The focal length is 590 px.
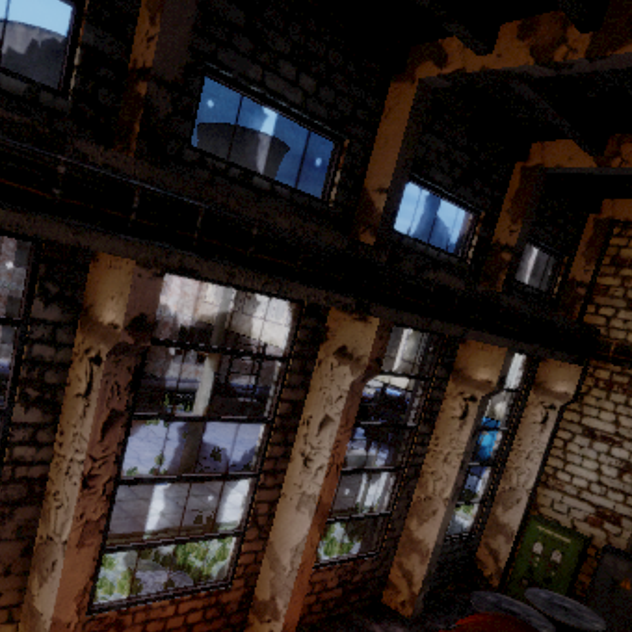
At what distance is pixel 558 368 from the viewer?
1665 centimetres

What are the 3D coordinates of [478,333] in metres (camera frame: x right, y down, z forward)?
(2.97, 0.41, 12.07)

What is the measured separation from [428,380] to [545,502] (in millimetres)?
6192

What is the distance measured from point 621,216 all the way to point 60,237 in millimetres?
14659

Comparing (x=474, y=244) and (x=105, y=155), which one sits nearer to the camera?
(x=105, y=155)

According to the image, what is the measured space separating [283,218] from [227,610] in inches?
271

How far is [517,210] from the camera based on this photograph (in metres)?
13.4

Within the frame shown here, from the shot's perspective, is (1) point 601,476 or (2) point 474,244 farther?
(1) point 601,476

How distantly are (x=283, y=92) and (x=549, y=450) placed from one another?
12.3 m

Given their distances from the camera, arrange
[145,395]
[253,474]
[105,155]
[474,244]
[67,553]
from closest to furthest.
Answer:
[105,155] → [67,553] → [253,474] → [474,244] → [145,395]

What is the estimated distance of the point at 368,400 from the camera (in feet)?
115

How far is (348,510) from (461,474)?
870 cm

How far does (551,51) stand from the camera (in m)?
8.67

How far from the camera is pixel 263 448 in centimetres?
984

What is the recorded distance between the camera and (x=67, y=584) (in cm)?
650

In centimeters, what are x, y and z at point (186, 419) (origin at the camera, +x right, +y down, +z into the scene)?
(-192, 153, 846)

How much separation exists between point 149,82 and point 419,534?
36.1 ft

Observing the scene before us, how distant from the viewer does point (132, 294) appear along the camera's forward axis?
6252 millimetres

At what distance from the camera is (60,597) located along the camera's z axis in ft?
21.2

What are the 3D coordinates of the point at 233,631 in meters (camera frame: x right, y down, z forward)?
(-1.49, 5.73, 10.15)

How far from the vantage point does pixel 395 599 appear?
13.6m

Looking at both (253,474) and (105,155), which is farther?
(253,474)

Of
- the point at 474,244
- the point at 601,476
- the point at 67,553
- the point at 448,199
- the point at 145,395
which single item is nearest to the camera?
the point at 67,553
